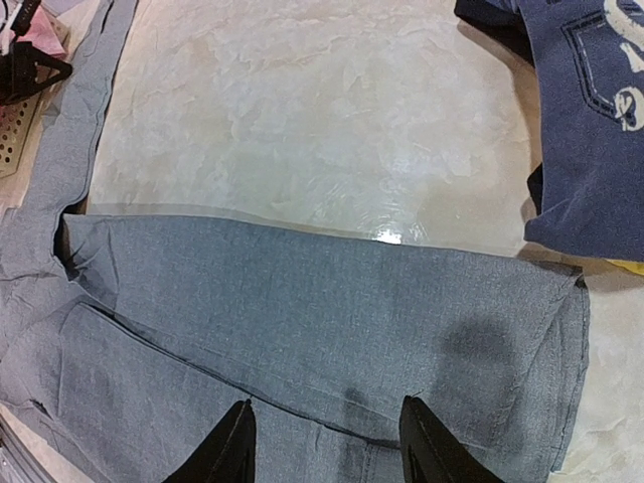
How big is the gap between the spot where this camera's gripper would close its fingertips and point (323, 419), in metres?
0.096

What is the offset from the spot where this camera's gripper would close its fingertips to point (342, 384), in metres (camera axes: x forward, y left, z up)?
(0.084, -0.009, -0.027)

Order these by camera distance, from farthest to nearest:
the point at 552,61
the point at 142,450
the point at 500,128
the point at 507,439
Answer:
1. the point at 142,450
2. the point at 500,128
3. the point at 507,439
4. the point at 552,61

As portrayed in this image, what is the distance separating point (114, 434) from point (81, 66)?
448 millimetres

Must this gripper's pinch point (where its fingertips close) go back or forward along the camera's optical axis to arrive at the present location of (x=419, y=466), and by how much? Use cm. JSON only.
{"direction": "back", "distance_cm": 1.9}

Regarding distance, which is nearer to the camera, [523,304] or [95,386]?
[523,304]

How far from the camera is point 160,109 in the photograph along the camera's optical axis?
267 mm

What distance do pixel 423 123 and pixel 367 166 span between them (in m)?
0.044

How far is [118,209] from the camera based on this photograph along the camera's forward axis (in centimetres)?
26.2

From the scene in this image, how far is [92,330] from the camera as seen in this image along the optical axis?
8.76 inches

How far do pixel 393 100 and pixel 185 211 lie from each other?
0.164 meters

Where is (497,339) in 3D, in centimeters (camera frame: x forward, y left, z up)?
(15.8, -9.1, -5.2)

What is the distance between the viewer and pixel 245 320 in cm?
20.0

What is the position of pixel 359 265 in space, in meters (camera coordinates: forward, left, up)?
(0.187, -0.020, -0.014)

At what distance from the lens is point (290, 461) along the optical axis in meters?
0.172

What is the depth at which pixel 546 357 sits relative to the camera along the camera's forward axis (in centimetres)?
14.9

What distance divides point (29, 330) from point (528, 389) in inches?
16.34

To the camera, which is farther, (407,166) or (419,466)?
(407,166)

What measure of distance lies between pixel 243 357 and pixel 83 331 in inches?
5.87

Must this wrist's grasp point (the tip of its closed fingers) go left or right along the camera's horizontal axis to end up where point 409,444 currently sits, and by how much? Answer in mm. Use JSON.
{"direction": "right", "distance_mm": 22}

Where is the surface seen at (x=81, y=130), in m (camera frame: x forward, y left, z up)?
(0.309, 0.276, 0.125)

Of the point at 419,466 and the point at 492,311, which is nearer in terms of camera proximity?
the point at 419,466

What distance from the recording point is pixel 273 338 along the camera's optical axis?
19.4cm

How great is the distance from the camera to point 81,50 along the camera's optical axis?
0.361m

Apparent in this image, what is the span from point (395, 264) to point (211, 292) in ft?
0.370

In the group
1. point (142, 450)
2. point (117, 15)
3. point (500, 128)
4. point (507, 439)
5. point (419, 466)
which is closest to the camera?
point (419, 466)

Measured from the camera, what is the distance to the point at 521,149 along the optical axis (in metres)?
0.175
